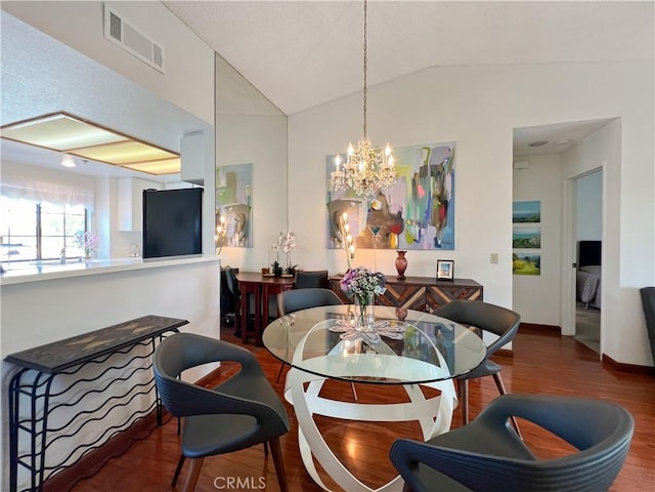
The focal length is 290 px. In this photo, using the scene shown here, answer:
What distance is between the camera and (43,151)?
3988mm

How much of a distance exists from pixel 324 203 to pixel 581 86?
3113mm

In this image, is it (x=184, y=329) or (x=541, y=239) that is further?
(x=541, y=239)

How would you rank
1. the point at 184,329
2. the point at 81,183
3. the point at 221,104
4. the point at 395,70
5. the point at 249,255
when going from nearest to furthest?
the point at 184,329
the point at 221,104
the point at 395,70
the point at 249,255
the point at 81,183

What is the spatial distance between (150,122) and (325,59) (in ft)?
6.32

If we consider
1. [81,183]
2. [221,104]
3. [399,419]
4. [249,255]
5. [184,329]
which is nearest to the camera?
[399,419]

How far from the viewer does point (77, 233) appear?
5.33 meters

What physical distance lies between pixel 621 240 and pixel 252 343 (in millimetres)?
4194

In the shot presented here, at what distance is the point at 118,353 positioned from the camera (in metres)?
1.88

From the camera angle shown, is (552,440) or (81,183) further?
(81,183)

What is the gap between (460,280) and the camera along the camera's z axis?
346cm

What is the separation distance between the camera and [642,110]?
9.62 ft

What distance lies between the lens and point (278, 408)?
1412 millimetres

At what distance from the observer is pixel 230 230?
14.4 ft

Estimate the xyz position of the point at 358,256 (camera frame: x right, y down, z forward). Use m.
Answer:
(0.42, 0.14, 3.94)

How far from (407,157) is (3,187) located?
5.82 meters

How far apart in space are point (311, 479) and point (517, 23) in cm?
390

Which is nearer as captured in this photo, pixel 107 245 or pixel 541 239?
pixel 541 239

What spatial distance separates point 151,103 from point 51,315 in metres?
1.66

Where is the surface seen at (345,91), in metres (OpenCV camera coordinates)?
(0.24, -2.07, 3.96)

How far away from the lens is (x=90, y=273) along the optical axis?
168 centimetres

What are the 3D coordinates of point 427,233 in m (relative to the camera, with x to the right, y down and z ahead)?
(1.24, -0.16, 3.64)

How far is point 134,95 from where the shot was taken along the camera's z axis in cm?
219
